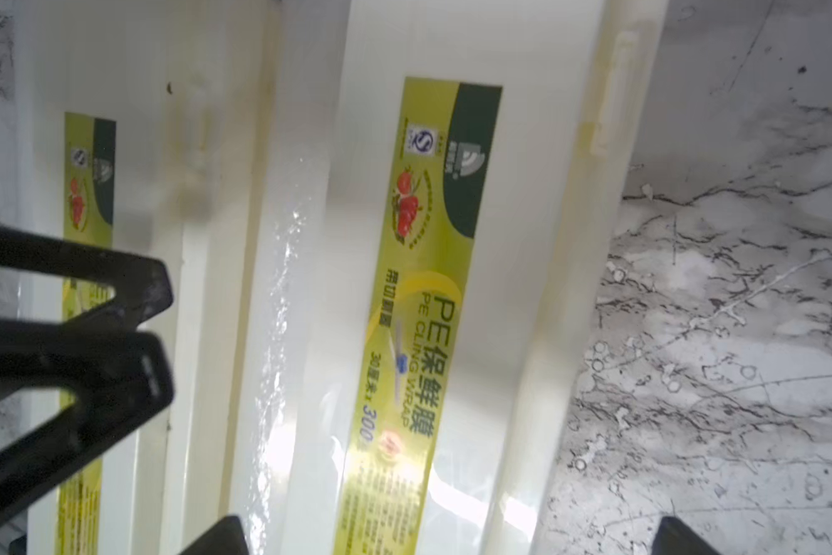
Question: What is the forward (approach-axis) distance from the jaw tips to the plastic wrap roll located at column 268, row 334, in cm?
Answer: 9.9

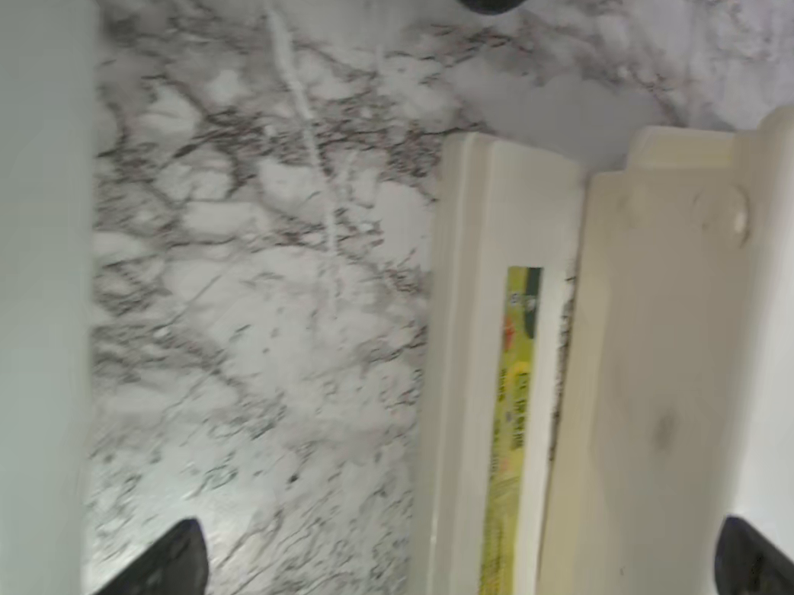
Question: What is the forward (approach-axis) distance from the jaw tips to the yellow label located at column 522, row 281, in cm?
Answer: 18.9

